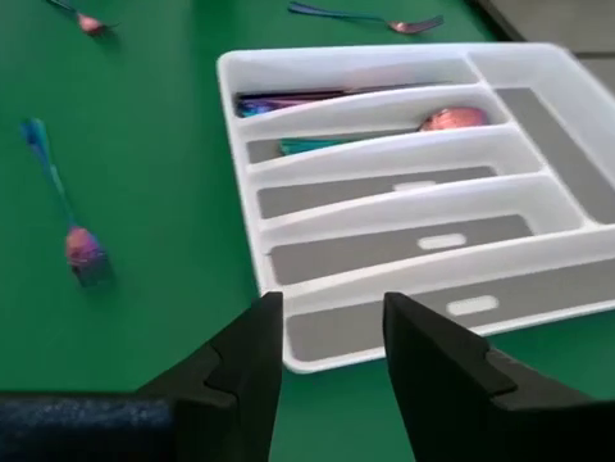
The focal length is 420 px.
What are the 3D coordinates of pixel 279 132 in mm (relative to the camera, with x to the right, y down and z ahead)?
(-26, -92, 391)

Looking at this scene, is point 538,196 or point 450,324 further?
point 538,196

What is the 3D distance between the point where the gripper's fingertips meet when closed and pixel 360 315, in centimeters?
19.6

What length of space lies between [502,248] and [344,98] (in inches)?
7.70

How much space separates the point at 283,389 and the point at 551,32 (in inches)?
114.68

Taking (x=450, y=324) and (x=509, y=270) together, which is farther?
(x=509, y=270)

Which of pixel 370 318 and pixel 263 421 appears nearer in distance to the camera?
pixel 263 421

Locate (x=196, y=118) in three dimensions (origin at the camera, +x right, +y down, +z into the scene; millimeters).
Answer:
(-107, -108, 397)

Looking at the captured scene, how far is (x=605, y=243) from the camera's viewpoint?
0.339m

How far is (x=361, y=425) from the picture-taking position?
0.850 ft

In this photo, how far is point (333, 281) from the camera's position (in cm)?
29.5

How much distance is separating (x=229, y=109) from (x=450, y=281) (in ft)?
0.743

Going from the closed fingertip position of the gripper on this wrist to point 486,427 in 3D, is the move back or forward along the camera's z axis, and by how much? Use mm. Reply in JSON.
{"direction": "back", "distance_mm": 50}

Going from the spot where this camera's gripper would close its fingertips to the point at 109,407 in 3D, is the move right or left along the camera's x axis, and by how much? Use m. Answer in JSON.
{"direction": "left", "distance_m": 0.024}

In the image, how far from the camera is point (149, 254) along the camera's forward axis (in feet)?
1.004

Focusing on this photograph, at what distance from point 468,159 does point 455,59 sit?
125 mm

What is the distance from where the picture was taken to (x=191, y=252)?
313 mm

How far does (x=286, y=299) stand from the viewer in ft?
0.936

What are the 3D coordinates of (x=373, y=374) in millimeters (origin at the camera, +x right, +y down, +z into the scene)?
(44, 96, 279)

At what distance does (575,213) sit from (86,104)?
0.440 metres

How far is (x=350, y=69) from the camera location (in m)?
0.426

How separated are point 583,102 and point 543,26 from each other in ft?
8.446

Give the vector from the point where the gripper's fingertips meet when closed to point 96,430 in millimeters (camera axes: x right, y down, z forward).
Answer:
(-25, -2, -75)

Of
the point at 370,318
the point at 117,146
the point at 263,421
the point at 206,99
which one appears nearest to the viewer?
the point at 263,421

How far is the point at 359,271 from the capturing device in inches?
11.85

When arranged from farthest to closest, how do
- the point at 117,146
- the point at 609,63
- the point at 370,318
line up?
1. the point at 609,63
2. the point at 117,146
3. the point at 370,318

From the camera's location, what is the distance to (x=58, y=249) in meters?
0.297
